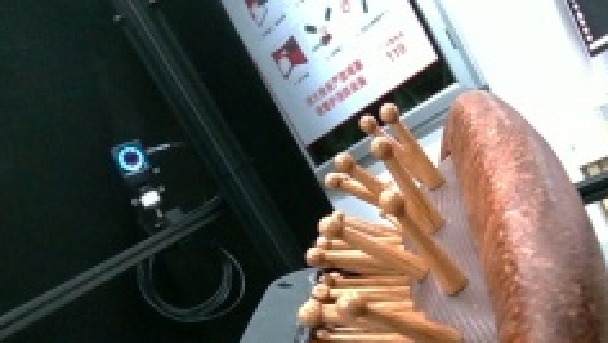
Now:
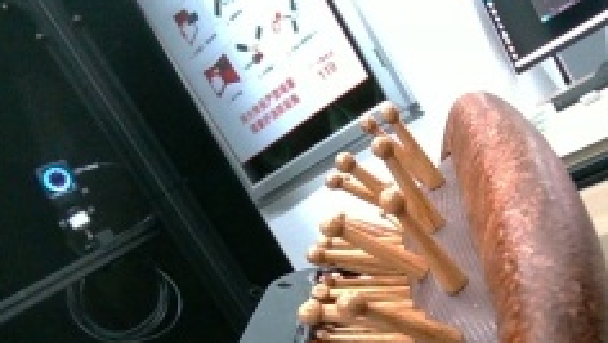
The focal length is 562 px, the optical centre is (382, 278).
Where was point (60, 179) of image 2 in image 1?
[133, 158]
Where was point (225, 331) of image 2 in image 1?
hidden
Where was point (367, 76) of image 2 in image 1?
[436, 57]
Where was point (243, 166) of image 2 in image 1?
[307, 148]
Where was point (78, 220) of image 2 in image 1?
[149, 199]
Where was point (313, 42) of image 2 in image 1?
[382, 23]
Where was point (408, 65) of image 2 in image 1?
[480, 47]
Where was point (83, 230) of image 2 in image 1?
[153, 209]
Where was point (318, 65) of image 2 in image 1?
[387, 47]
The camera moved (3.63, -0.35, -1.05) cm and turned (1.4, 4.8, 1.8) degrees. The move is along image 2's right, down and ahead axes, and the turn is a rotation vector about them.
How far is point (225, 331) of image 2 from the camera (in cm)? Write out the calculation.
Same point in image 1: hidden, so can't triangulate
Estimated depth ≈ 154.3 cm
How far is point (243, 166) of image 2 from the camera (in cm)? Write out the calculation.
Same point in image 1: (307, 148)
Lens distortion: small
Without the rotation = (307, 148) rotated by (-1.4, -4.8, -1.8) degrees = (255, 164)
Shift in x = 255 - 243 = 12 px
Pixels from centre = 255 - 382 = -127 px
Depth = (focal length * move right - pixels from centre * move ahead) / shift = (562 * 3.63 - (-127) * (-1.05)) / 12 = (2040.06 - 133.35) / 12 = 1906.71 / 12 = 158.9 cm
